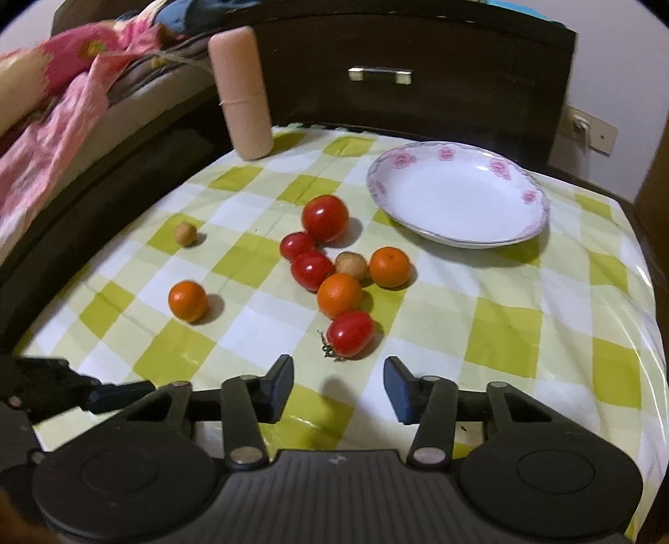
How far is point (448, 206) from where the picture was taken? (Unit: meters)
That's 0.293m.

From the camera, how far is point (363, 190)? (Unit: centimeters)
Maybe 33.0cm.

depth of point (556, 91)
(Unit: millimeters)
Point (556, 91) sits about 282mm away.

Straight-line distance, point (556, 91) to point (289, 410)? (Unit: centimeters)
That's roughly 49.2cm.

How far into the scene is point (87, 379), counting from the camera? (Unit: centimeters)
It's roughly 14.1cm from the lens.

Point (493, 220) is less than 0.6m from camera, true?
yes

